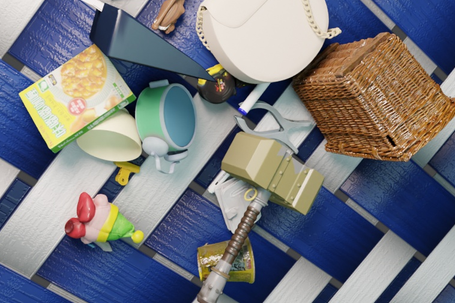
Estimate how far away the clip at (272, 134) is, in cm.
110.6
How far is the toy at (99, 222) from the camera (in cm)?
105.2
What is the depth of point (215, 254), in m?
1.085
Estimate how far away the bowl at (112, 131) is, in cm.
99.8
